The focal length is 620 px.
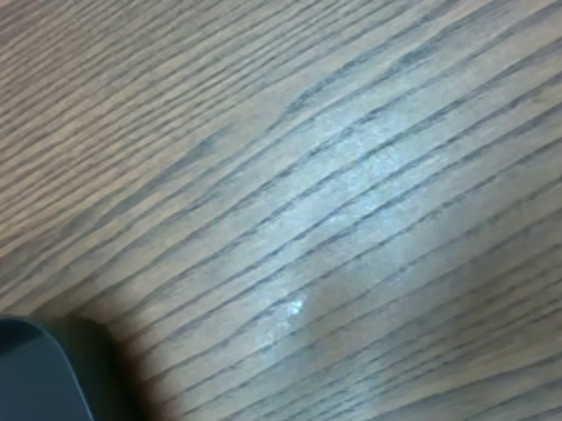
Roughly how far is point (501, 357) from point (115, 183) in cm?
15.9

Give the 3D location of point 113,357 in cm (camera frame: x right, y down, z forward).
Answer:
(-6.6, 5.8, 24.1)

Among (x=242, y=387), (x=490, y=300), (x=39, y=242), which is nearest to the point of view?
(x=490, y=300)

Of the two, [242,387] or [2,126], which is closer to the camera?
[242,387]

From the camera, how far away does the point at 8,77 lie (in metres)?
0.256

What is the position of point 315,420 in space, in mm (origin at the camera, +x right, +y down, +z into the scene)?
(13, 78, 227)

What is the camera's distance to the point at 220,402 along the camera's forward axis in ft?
0.774

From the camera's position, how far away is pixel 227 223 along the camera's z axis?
0.235 m

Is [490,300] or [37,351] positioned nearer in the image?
[490,300]

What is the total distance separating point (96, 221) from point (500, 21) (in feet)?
0.549

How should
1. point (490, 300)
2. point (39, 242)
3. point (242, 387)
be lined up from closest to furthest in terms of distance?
point (490, 300) → point (242, 387) → point (39, 242)

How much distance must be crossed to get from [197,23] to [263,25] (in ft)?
0.086

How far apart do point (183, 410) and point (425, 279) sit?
0.350ft

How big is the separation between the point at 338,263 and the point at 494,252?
0.179ft

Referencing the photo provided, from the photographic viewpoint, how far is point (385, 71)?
22.1cm

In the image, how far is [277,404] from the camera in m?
0.231

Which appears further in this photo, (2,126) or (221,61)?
(2,126)

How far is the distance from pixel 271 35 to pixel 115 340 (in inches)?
5.24

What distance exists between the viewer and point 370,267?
223 mm

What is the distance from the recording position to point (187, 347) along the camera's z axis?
0.239 meters

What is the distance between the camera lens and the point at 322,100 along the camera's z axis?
22.6cm

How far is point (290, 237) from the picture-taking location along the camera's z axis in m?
0.229

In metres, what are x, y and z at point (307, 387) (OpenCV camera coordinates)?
(0.010, 0.066, 0.228)
